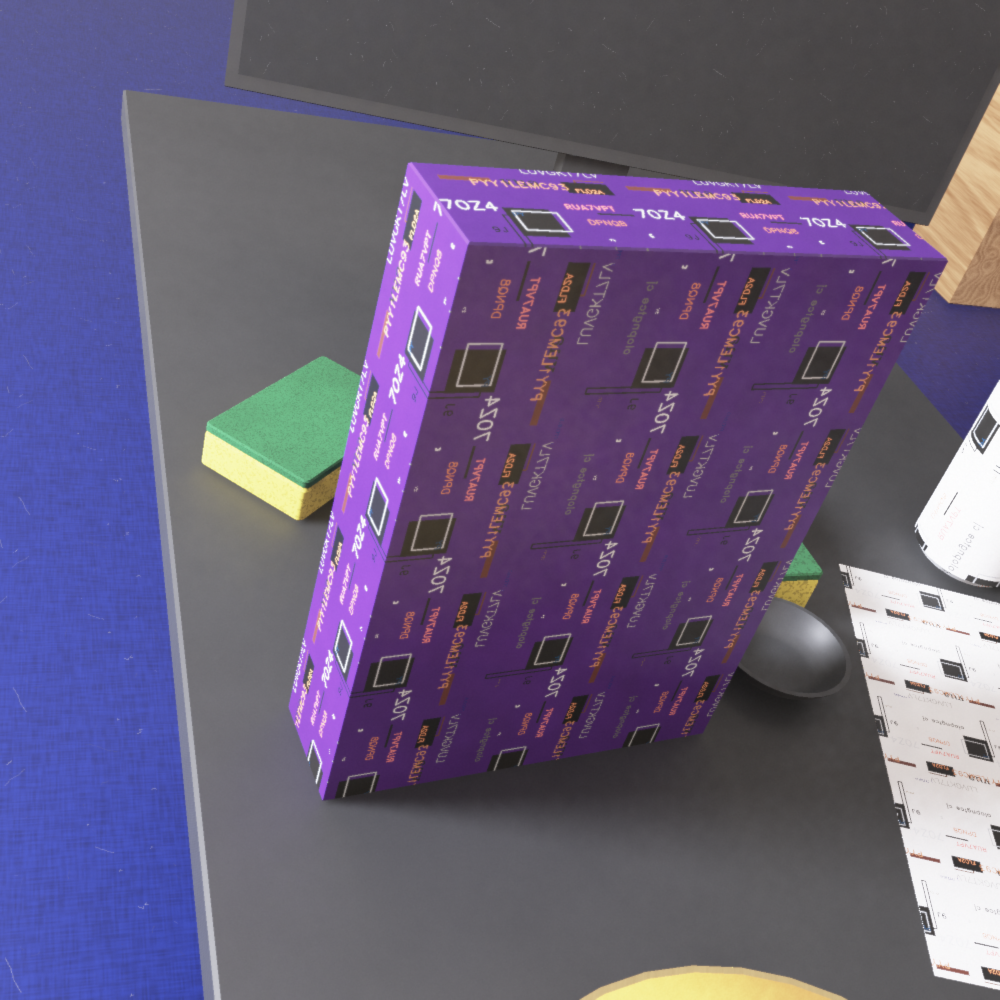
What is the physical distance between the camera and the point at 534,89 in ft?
3.187

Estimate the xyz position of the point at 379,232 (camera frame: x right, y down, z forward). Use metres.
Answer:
(-0.097, -0.216, 1.017)

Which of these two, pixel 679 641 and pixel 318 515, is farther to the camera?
pixel 318 515

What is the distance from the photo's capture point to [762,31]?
0.963 metres

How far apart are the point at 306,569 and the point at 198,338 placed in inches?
8.97

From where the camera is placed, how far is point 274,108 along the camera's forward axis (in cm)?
269.1

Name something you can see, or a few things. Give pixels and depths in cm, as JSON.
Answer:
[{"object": "sponge", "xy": [288, 438], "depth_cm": 72.1}, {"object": "monitor", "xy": [656, 82], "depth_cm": 97.9}]

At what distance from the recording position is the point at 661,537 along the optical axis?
537 mm

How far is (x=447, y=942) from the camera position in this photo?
527 mm

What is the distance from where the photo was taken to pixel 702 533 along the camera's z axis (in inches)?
21.53

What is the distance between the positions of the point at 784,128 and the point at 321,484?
53.6 centimetres

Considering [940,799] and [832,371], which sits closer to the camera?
[832,371]

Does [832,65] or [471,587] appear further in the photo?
[832,65]

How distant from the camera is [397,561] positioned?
1.583 ft

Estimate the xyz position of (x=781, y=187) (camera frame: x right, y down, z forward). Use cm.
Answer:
(11.4, -12.7, 50.9)

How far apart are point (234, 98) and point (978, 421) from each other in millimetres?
2219

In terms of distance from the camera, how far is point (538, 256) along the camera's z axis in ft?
1.356

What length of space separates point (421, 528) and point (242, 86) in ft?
1.941
